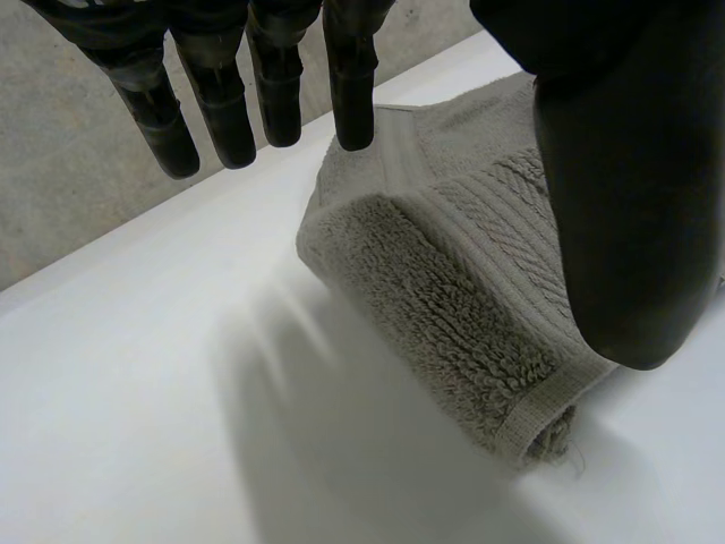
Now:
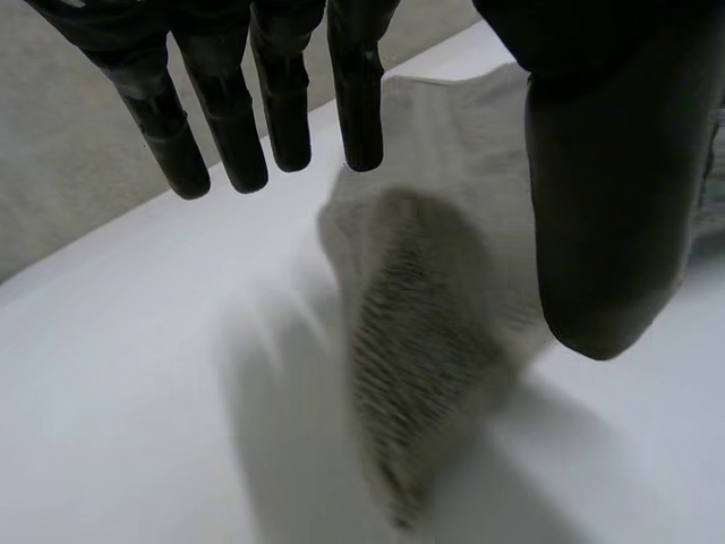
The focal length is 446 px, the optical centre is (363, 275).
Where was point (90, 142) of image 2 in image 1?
[70, 164]
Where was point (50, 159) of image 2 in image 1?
[31, 181]
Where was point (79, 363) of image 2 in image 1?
[53, 381]
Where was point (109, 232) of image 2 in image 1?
[89, 252]
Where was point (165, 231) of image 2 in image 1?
[143, 251]
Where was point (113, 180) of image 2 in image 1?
[94, 201]
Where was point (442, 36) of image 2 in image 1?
[415, 59]
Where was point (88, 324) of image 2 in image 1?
[64, 343]
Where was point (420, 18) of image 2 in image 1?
[393, 42]
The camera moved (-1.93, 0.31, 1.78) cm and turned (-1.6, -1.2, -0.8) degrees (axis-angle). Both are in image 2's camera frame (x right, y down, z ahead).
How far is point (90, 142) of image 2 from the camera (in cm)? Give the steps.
Same point in image 1: (70, 164)
Lens distortion: small
Corrected for the turn = (70, 164) rotated by (1.6, 1.2, 0.8) degrees = (83, 148)
Parallax in x = 83 - 90 = -7 px, too small to triangulate
Estimated depth: about 57.3 cm
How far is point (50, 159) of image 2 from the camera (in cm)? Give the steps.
Same point in image 1: (31, 181)
Lens distortion: small
Corrected for the turn = (31, 181) rotated by (1.6, 1.2, 0.8) degrees = (45, 165)
Parallax in y = 165 - 159 = 6 px, too small to triangulate
Estimated depth: about 56.2 cm
